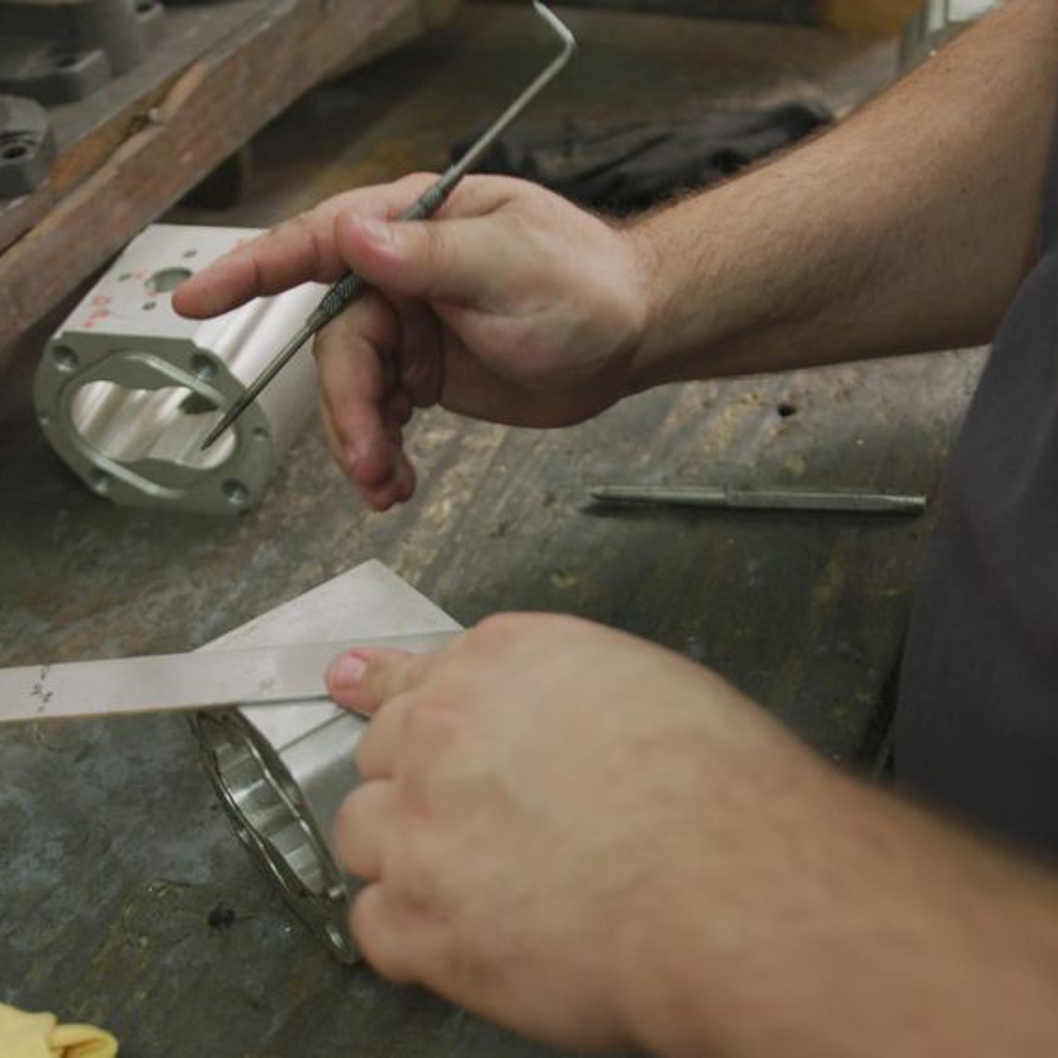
[request] Between the point at <483, 312> and the metal casting block @ <173, 381>, what's the distance? Tell me briefly.
[reply] Estimated: 5.1in.
[request] What's the distance from my viewpoint to the metal casting block @ <173, 381>? Tell me briefly.
[reply] Around 26.5in.
[request] Range to the aluminum machined component @ <305, 747>? Tell me briefly.
[reply] The depth is 21.0in.
[request] How far is the point at <576, 836> from me, looking through this camera? Tell me briefly.
[reply] That's 16.9in.
